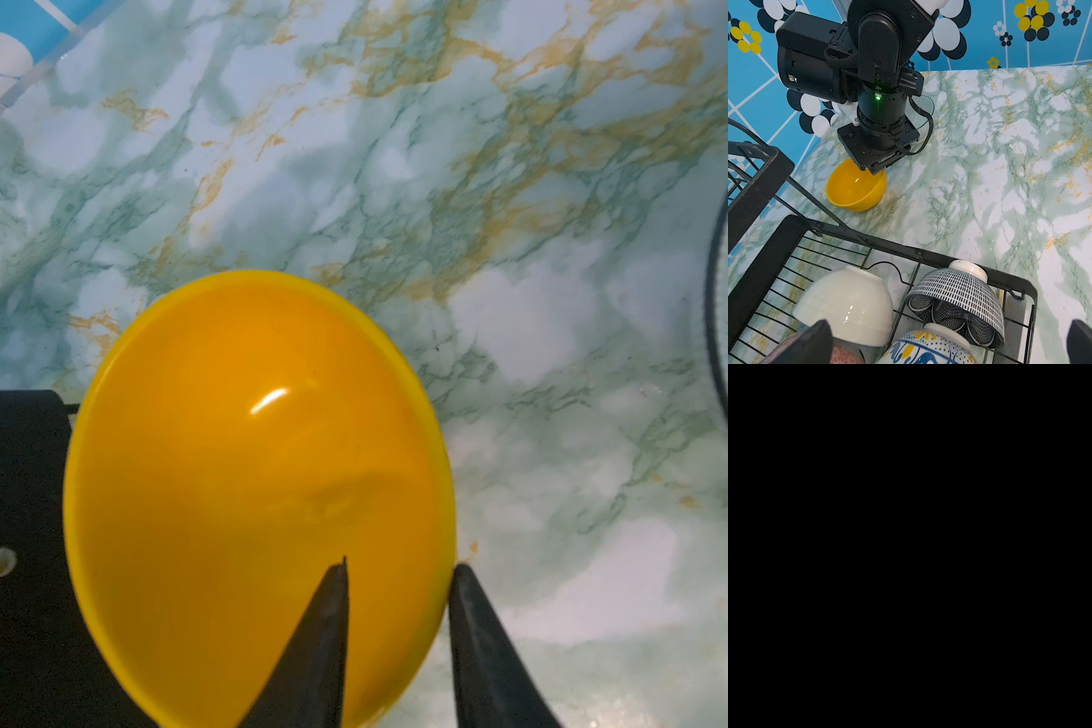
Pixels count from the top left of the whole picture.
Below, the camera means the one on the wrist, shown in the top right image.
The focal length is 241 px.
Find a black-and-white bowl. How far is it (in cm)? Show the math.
Position in the image: (957, 299)
Opposite edges: (920, 280), (1003, 318)
Apparent size = √((1003 - 920)² + (318 - 280)²) = 91 px
True size ≈ 9.0 cm
Depth = focal length × true size / apparent size = 241 × 9.0 / 91 = 23.8 cm
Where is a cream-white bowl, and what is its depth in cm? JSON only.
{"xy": [849, 306], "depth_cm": 25.2}
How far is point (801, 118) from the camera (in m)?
0.62
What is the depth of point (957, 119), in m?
0.54
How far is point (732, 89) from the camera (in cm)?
48.5
